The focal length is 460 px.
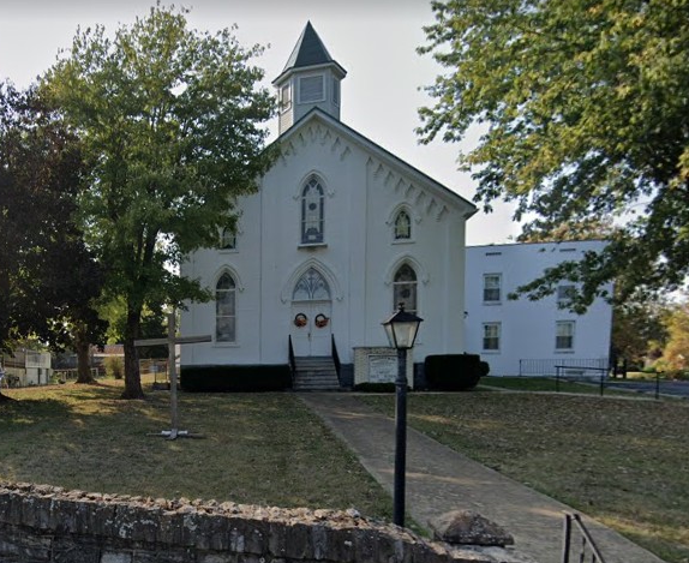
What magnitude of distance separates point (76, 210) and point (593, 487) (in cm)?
1335

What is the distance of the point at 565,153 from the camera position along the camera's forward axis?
9342 mm

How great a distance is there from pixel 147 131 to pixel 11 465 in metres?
9.39

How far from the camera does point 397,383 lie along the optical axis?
437cm

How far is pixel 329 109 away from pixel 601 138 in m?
14.9

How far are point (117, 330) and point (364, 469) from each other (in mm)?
13100

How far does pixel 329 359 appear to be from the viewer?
18.1 metres

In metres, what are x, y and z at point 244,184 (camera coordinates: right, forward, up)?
(-3.19, 14.97, 3.10)

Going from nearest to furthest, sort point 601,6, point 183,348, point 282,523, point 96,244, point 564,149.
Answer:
point 282,523 < point 601,6 < point 564,149 < point 96,244 < point 183,348

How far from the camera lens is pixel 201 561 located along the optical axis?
3077 millimetres

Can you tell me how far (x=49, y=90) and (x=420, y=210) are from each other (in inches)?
495

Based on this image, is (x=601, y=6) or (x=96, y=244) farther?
(x=96, y=244)

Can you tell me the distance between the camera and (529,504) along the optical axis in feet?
17.1

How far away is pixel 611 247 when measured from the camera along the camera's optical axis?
11.5 metres

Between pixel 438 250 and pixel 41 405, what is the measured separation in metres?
14.1

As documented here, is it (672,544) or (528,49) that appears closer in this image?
(672,544)

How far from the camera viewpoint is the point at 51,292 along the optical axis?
12.1 meters

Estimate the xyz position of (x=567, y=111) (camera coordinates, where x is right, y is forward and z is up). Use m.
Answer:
(4.44, 9.16, 3.39)

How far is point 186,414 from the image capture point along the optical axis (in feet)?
38.8

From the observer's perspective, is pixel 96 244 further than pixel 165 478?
Yes

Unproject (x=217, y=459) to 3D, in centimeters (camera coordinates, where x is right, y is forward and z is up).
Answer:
(-198, 729, -278)

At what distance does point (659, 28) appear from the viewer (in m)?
7.40

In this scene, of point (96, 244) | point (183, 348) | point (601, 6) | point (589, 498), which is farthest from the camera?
point (183, 348)
